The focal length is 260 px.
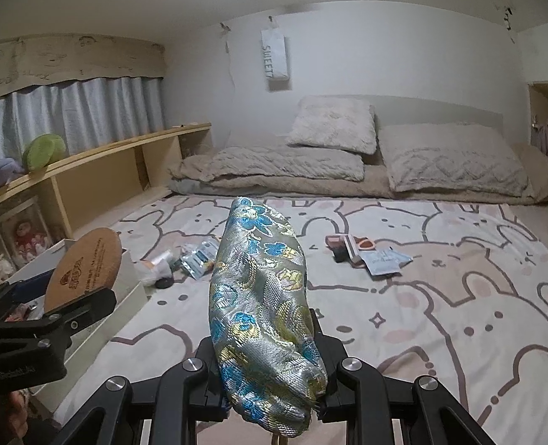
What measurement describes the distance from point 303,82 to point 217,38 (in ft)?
1.939

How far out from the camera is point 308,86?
1218 mm

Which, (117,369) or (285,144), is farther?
(285,144)

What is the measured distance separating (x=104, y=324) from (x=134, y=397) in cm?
38.8

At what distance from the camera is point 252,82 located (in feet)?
4.234

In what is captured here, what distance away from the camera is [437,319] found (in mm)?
334

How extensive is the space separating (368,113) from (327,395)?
1.225 metres

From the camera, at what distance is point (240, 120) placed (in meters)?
1.402

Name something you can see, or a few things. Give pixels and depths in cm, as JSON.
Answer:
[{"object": "bunny-print bedsheet", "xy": [456, 321], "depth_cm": 31.7}, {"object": "silver brocade pouch", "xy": [263, 314], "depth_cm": 8.2}]

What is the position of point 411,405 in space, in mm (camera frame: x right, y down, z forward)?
(42, 53, 54)

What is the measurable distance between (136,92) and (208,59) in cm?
45.4

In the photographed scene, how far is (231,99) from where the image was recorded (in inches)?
53.52

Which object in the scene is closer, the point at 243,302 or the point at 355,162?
the point at 243,302

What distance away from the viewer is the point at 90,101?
91.4cm

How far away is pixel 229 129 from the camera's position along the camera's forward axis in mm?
1439

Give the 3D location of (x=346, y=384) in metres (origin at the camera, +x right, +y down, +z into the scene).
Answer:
(0.023, 0.050, 0.067)

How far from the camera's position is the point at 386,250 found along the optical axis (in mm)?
546

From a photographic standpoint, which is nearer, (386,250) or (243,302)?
(243,302)
